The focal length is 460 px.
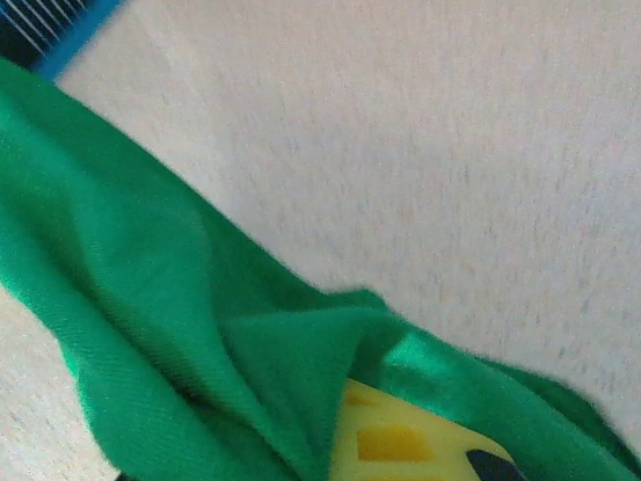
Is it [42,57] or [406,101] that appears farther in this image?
[42,57]

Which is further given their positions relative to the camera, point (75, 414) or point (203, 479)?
point (75, 414)

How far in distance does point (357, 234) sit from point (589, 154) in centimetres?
19.8

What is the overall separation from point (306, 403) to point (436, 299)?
0.288m

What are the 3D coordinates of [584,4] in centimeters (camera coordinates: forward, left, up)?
(44.2, -26.0, 23.3)

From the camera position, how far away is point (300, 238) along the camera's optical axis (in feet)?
1.332

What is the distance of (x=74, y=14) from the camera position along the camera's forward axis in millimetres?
734

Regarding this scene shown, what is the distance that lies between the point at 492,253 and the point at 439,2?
0.312 m

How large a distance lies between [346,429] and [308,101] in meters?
0.451

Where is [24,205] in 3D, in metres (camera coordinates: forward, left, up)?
(0.079, 0.053, 0.006)

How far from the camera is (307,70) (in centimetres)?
50.8

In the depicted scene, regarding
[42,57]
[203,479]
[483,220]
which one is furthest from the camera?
[42,57]

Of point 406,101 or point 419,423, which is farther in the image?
point 406,101

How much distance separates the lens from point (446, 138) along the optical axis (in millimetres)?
412

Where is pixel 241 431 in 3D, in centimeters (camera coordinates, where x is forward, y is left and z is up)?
(6.7, 1.2, -2.8)

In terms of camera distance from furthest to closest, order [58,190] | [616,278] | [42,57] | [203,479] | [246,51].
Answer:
[42,57], [246,51], [616,278], [58,190], [203,479]

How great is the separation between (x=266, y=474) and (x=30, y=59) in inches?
33.20

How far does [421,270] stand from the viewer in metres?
0.361

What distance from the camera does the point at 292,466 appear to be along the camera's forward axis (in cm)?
6.0

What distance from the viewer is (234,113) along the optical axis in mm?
508

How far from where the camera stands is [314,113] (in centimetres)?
47.4

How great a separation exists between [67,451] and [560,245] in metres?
0.425

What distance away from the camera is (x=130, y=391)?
0.209 feet
